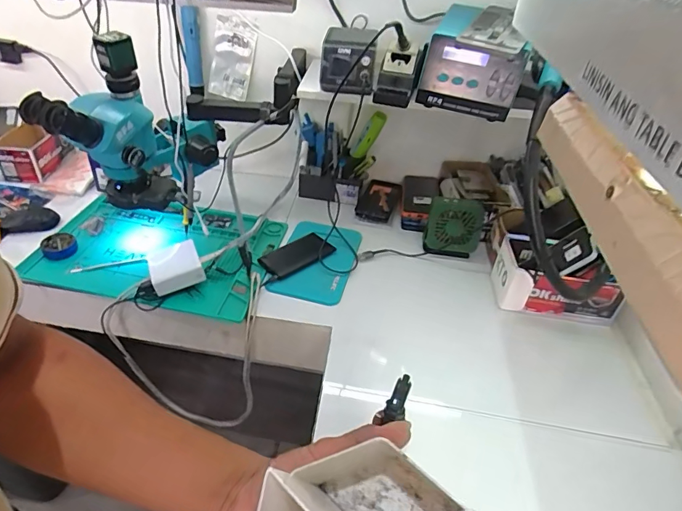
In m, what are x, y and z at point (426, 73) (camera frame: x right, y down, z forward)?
(0.130, -0.282, 0.715)

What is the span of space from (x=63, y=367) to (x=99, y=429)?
5.5 cm

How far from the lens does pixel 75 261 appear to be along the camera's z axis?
0.794 metres

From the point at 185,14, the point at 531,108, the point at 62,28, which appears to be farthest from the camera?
the point at 62,28

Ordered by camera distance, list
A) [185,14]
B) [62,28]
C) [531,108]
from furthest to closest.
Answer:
[62,28], [185,14], [531,108]

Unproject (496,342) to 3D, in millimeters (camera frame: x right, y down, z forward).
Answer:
(269, 152, 815)

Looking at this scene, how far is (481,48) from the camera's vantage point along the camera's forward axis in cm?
66.7

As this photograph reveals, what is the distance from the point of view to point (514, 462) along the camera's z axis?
58.5 cm

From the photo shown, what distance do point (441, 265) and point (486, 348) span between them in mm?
172

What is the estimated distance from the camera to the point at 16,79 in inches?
37.64

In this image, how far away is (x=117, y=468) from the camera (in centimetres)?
31.9

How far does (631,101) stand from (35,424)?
45.9 cm

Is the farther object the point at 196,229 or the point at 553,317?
the point at 196,229

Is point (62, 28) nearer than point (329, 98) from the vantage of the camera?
No

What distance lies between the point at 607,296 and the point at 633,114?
1.741ft

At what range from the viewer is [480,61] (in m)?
0.690

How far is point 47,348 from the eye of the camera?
0.328 meters

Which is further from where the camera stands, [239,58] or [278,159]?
[278,159]

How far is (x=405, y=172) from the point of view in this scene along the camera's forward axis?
1.054m

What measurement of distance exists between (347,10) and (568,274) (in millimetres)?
627

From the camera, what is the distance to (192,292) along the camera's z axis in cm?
75.7

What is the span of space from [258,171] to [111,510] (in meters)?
1.011

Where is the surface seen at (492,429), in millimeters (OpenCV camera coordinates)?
(199, 231, 620)
